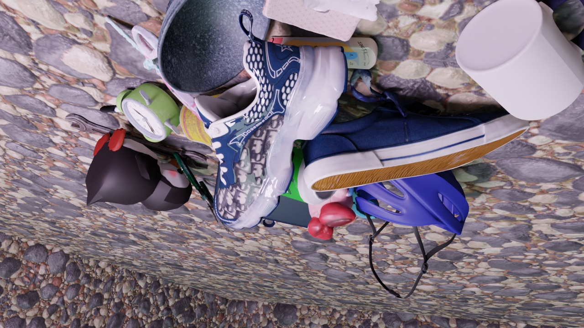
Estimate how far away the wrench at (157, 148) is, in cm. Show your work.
Edge pixels: (65, 116), (207, 164)
Physical size across the line of sight ≈ 28.9 cm
Size in the image = √((207 - 65)² + (164 - 116)²) = 150 px
Focal length ≈ 420 px
Distance = focal length · physical size / size in the image = 420 · 28.9 / 150 = 80.9 cm
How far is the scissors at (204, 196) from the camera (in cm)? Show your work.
Edge pixels: (174, 152), (228, 230)
Physical size across the line of sight ≈ 19.5 cm
Size in the image = √((228 - 174)² + (230 - 152)²) = 95 px
Distance = focal length · physical size / size in the image = 420 · 19.5 / 95 = 86.2 cm
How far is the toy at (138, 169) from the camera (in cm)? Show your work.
Edge pixels: (86, 186), (192, 187)
Physical size across the line of sight ≈ 19.9 cm
Size in the image = √((192 - 86)² + (187 - 186)²) = 106 px
Distance = focal length · physical size / size in the image = 420 · 19.9 / 106 = 78.8 cm
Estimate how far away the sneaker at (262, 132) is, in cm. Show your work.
Edge pixels: (330, 46), (234, 228)
Physical size across the line of sight ≈ 23.6 cm
Size in the image = √((330 - 234)² + (228 - 46)²) = 206 px
Distance = focal length · physical size / size in the image = 420 · 23.6 / 206 = 48.1 cm
